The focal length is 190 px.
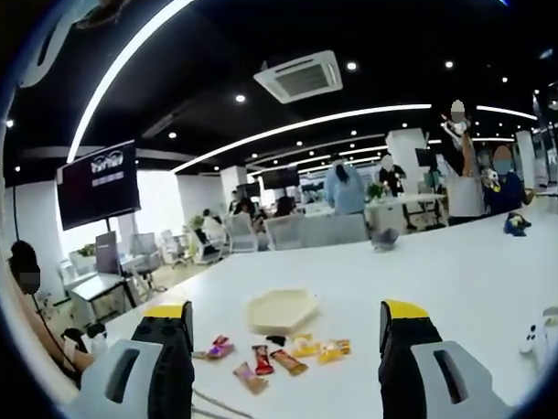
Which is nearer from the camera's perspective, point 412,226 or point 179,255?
point 412,226

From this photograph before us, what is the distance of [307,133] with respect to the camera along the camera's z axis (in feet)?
16.685

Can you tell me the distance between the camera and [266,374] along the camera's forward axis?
0.278 meters

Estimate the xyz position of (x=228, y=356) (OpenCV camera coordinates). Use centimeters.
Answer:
(-12.2, 33.9, 34.3)

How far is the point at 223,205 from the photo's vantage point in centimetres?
682.8

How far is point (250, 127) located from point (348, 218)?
3746 millimetres

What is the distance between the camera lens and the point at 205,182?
647.2 cm

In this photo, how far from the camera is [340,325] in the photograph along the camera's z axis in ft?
1.308

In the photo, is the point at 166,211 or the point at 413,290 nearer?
the point at 413,290

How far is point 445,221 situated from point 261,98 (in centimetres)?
386.4

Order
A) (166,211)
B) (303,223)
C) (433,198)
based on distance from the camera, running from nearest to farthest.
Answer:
(303,223) → (433,198) → (166,211)

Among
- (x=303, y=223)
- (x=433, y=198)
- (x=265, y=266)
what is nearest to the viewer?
(x=265, y=266)

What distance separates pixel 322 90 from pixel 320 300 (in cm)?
264.4

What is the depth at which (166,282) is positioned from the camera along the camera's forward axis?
10.081 ft

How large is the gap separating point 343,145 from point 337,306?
570.7 cm

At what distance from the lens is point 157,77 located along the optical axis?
1.768 meters

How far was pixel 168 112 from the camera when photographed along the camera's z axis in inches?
108.45

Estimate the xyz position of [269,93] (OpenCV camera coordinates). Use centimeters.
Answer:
(-18.3, -199.2, 290.8)

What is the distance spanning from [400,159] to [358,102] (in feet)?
7.259

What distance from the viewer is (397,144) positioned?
447.6 centimetres

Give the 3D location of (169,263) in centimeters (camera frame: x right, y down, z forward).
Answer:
(-283.4, 135.8, 429.7)

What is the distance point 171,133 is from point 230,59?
97.63 inches

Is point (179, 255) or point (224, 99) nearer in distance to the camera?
point (224, 99)
